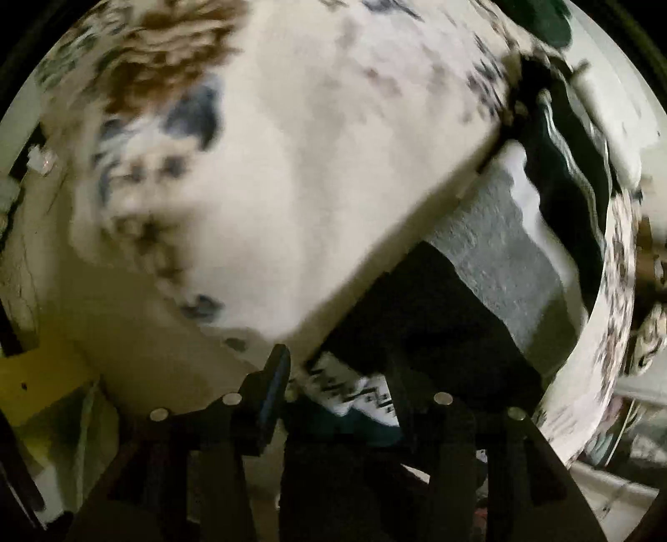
Give the depth of the floral bedding near (292, 166) relative to the camera.
About 0.11 m.
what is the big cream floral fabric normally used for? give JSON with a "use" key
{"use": "covering a bed"}
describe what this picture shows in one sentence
A black two-finger gripper is at the end of a black, grey and white striped knit item lying across a cream bed cover with a floral print.
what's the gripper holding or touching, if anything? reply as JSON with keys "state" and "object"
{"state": "holding or touching", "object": "striped knit fabric, likely a garment"}
